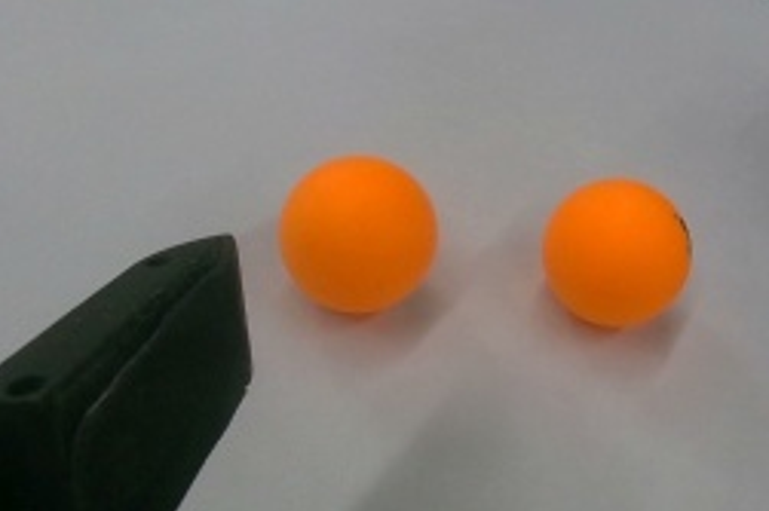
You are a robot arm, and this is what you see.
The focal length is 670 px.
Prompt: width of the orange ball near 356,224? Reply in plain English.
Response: The estimated width of the orange ball near 356,224 is 37 mm.

